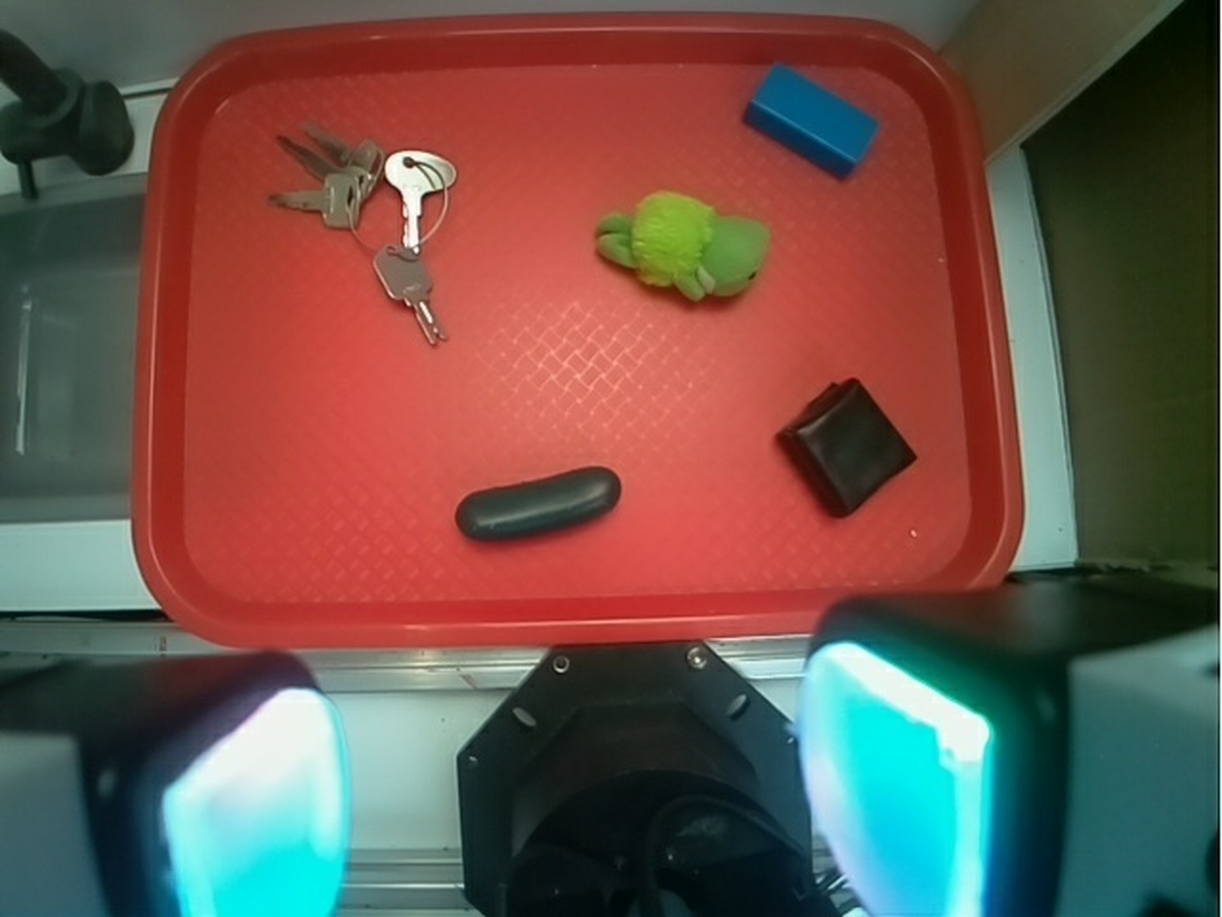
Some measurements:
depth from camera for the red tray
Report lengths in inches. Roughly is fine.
Estimated at 11 inches.

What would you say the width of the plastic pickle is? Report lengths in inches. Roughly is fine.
Approximately 1 inch.

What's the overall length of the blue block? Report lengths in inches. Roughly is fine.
Probably 2 inches.

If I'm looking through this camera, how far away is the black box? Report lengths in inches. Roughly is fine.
Approximately 11 inches.

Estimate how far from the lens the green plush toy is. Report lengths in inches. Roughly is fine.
10 inches from the camera.

